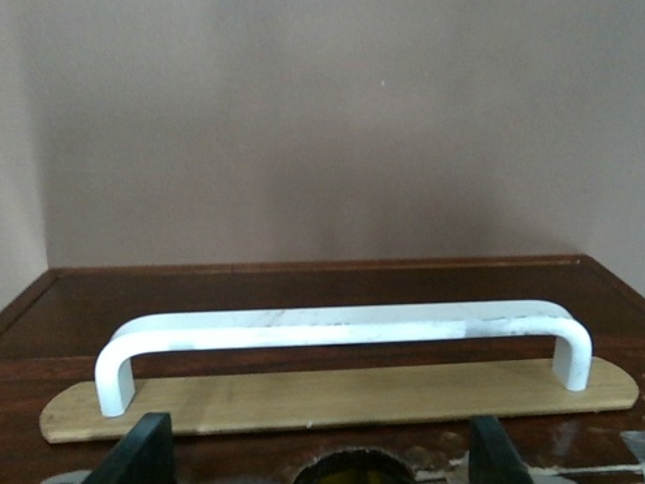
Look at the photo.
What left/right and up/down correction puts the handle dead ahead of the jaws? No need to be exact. You'd go 5 cm right and 4 cm up.
